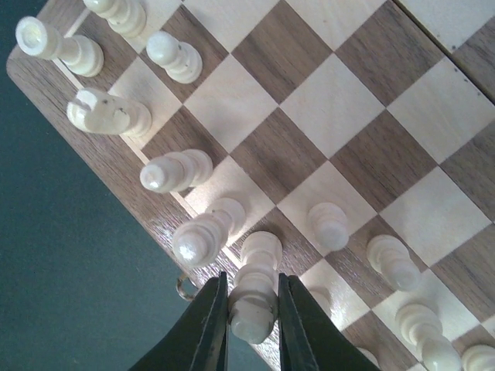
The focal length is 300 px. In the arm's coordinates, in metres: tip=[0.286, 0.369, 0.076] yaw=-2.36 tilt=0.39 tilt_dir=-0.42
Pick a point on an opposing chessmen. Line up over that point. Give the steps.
Opposing chessmen: pixel (39, 39)
Where the gripper would land: (253, 291)
Gap right in the image ≈ -0.080 m
Gap up in the image ≈ 0.087 m
Image right, in the arm's axes = (cos(yaw), sin(yaw)) = (cos(-2.36), sin(-2.36)) = (-0.710, -0.704)
Image up, in the arm's axes = (-sin(yaw), cos(yaw)) = (0.704, -0.710)
Move = gap right × image right + gap up × image up = -0.080 × (-0.710, -0.704) + 0.087 × (0.704, -0.710) = (0.118, -0.005) m
New position = tip + move = (0.286, 0.369) + (0.118, -0.005) = (0.404, 0.364) m
Length of the move = √(0.118² + (-0.005)²) = 0.118 m
Lined up before the move (within 0.02 m)? 0.118 ≥ 0.02, so no
